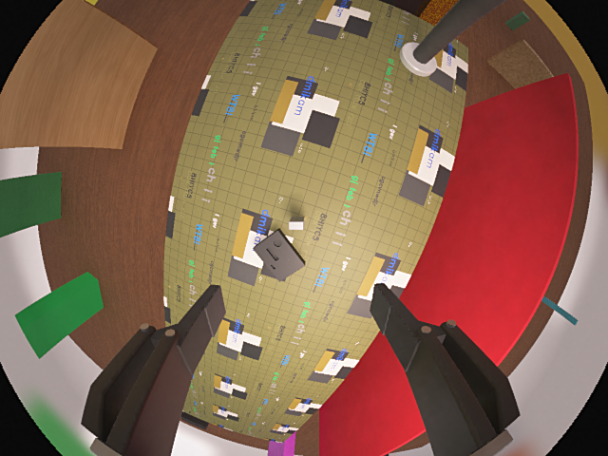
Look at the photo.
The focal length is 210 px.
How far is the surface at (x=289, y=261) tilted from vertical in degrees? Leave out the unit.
90
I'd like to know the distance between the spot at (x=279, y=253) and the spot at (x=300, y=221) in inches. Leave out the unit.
3
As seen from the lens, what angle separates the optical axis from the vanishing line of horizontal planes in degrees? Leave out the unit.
77
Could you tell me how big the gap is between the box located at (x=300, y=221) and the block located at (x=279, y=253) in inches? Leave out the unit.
1
